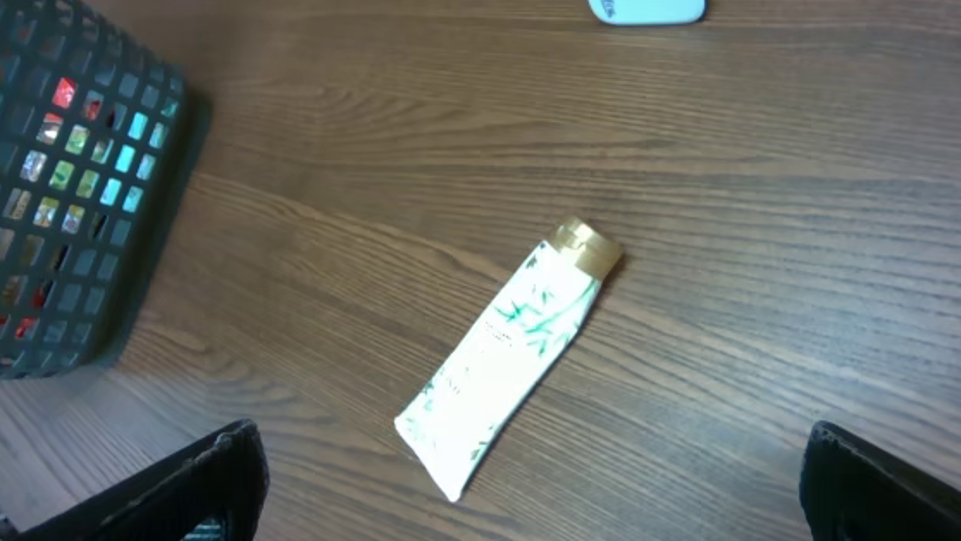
Is the gold cap located at the right of the gripper, in this picture? True or false? true
If the end effector travels 200 mm straight along where it's pointed, does it stop short of the gold cap? True or false? true
